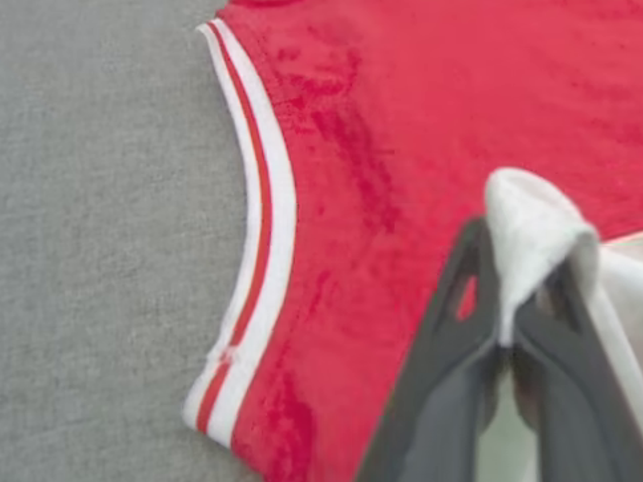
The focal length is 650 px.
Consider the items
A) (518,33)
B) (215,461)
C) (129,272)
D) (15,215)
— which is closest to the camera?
(215,461)

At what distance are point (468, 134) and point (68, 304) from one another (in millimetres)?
144

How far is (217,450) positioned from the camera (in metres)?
0.187

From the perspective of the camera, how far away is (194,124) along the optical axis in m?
0.267

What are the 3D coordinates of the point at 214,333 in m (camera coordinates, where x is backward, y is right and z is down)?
(-0.207, -0.030, 0.027)

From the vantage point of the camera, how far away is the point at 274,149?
0.243 meters

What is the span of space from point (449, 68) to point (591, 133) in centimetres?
6.7

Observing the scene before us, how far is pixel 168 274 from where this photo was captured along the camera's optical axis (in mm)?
223

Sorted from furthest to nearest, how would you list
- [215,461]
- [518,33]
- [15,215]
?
[518,33] > [15,215] > [215,461]

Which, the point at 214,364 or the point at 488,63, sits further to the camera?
the point at 488,63

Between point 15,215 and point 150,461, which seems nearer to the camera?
point 150,461

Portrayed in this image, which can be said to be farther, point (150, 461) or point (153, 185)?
point (153, 185)

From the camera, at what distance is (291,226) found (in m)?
0.222

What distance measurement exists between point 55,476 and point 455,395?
0.149 m

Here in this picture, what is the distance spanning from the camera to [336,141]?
24.7 cm

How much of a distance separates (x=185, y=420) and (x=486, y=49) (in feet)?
0.619

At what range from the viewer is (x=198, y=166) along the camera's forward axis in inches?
9.91

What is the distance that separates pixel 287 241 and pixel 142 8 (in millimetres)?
177

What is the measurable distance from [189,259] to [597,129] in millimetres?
157

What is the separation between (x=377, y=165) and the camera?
0.235 m

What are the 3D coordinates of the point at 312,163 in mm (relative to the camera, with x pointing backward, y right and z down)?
(-240, -3, -28)

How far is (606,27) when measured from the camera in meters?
0.277

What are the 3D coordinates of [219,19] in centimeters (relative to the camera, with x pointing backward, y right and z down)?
(-30.0, -4.4, -10.0)
